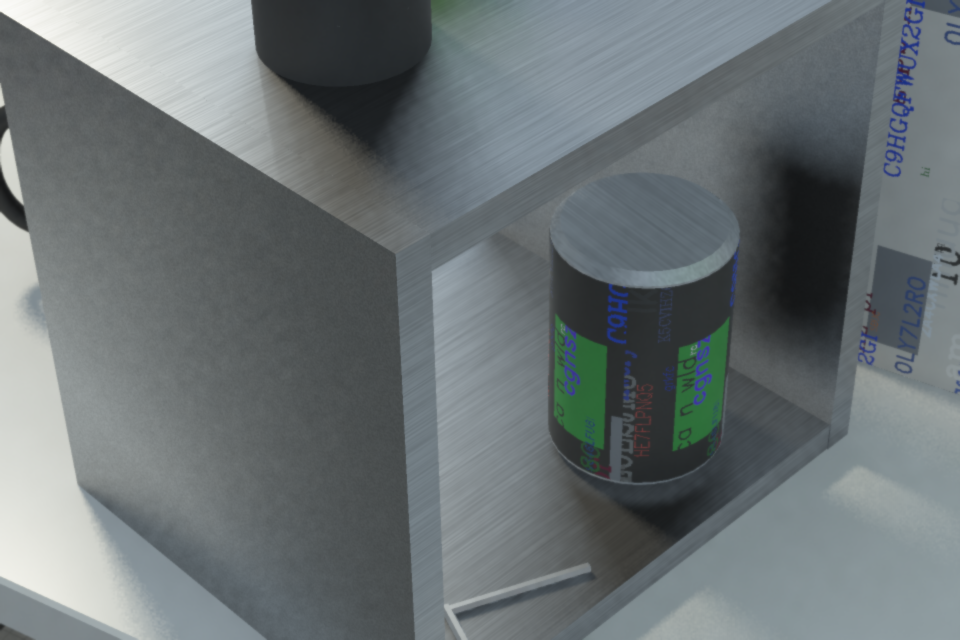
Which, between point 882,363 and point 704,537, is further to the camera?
point 882,363

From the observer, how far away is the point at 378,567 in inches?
26.59

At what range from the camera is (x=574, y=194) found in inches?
31.02

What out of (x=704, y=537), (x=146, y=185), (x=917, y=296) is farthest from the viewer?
(x=917, y=296)

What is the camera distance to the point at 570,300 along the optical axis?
2.525 feet

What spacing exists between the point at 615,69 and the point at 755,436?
236mm

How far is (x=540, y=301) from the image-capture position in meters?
0.913

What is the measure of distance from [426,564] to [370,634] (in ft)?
0.175

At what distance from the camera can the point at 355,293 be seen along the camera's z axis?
23.79 inches

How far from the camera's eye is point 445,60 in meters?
0.663

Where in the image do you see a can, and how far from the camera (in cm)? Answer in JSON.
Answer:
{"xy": [640, 326], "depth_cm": 75.9}

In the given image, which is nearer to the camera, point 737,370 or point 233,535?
point 233,535

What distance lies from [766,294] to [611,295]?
4.26 inches

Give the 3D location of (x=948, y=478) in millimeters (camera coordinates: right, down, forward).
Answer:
(197, 67, 837)

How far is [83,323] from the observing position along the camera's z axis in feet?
2.498

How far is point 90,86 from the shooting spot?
0.668 m

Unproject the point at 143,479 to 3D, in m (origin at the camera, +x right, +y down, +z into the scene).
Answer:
(-0.133, 0.063, 0.788)

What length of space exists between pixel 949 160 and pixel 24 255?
44.4cm
